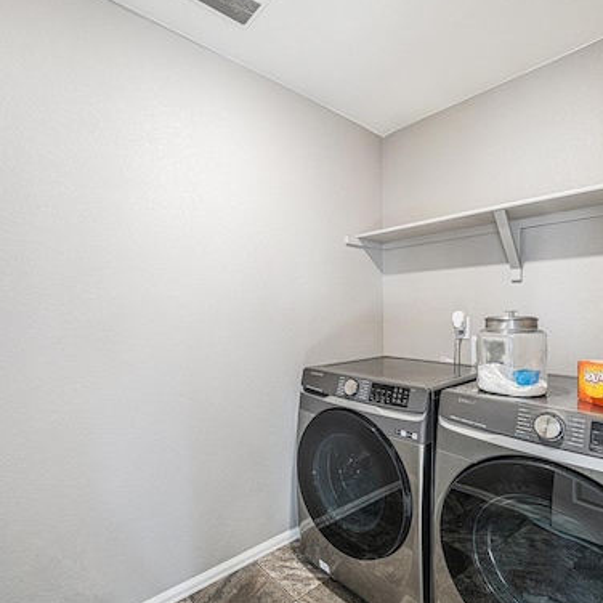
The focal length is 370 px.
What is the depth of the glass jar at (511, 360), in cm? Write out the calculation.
Opposite edges: (511, 311), (511, 397)
True span: about 30.5 cm
Span in pixels = 397 - 311 = 86 px
Depth = focal length * true span / span in pixels = 370 * 30.5 / 86 = 131.2 cm
